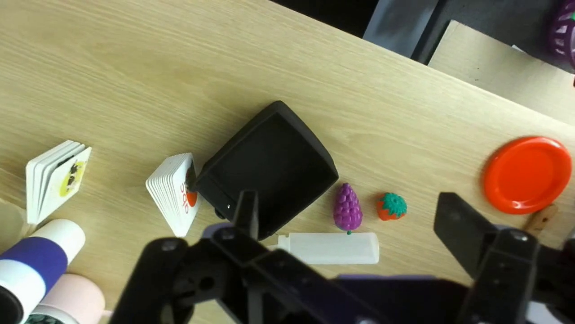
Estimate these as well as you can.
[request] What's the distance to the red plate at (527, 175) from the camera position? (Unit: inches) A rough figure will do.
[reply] 21 in
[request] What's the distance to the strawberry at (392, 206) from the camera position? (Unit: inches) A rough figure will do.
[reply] 20 in
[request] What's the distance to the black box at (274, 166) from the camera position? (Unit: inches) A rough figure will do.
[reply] 21 in
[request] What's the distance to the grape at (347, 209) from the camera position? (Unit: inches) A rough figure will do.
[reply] 20 in
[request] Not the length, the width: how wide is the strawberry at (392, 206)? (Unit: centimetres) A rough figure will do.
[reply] 5 cm
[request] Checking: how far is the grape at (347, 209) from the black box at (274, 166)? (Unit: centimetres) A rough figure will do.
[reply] 13 cm
